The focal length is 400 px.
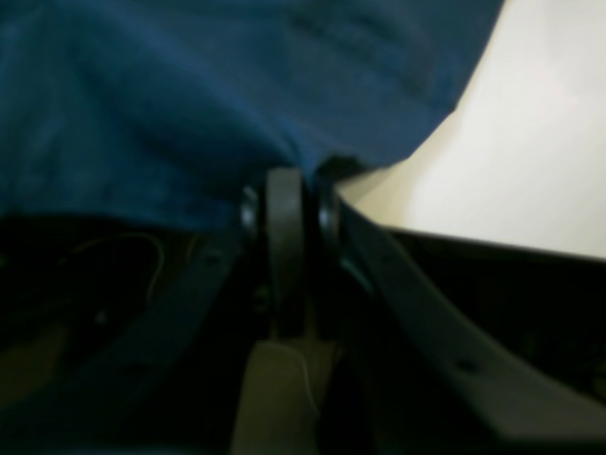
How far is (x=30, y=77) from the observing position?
0.486ft

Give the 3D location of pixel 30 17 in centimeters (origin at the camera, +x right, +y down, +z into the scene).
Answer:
(-10.3, -7.9, 15.0)

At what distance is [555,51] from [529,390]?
23.8 cm

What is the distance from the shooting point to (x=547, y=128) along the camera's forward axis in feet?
0.725

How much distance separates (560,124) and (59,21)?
9.80 inches

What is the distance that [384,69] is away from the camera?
182mm

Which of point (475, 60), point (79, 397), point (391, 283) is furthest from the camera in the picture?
point (475, 60)

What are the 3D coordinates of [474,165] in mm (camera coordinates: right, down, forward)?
(90, -33, 209)

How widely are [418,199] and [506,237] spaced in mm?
55

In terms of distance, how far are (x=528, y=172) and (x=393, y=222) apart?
8.6cm

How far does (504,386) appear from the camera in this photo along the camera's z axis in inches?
2.09

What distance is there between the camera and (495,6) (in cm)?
21.0

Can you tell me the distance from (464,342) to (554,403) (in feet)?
0.046

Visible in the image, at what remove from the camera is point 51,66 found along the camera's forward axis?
0.493ft

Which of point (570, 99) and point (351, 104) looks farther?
point (570, 99)

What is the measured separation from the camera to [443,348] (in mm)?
60

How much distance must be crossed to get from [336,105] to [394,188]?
0.051 m

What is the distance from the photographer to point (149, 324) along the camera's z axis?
67 millimetres

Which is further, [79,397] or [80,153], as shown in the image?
[80,153]

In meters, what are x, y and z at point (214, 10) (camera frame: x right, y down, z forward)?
(-0.037, -0.091, 0.167)

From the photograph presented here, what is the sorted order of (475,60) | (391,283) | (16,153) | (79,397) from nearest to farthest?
(79,397) < (391,283) < (16,153) < (475,60)

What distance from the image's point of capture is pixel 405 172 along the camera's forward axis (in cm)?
19.9
